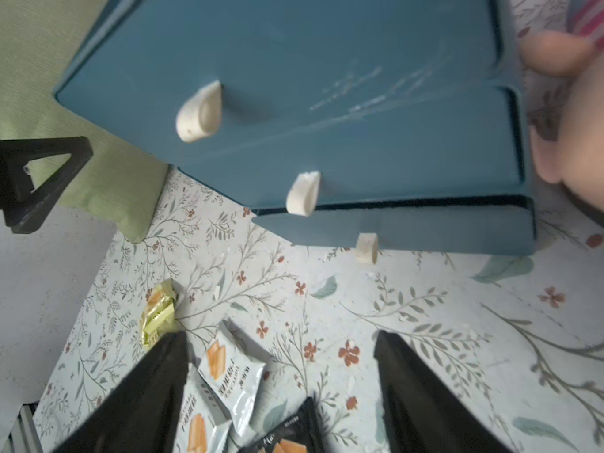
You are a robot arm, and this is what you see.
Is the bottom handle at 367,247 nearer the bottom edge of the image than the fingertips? no
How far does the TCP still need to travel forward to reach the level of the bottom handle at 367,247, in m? 0.106 metres
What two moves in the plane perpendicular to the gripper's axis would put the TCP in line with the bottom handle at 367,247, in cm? right: 6.0 centimetres and down: 4.3 centimetres
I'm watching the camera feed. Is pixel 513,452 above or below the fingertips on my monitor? below
